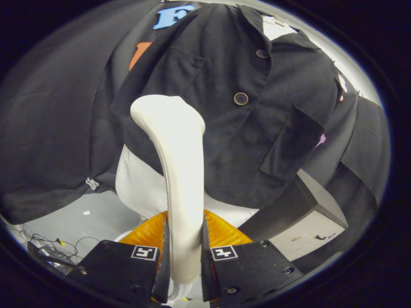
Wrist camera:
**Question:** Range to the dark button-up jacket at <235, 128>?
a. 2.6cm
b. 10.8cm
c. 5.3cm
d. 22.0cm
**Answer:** d.

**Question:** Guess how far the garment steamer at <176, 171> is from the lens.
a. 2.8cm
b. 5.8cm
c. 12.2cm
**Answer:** c.

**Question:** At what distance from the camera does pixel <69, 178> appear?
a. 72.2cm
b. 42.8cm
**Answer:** a.

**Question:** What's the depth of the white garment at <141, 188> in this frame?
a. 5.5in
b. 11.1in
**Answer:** b.

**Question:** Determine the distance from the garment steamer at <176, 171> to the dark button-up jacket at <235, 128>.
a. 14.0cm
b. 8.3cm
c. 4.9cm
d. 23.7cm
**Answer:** a.

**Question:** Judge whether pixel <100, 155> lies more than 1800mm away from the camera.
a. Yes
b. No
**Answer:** b.

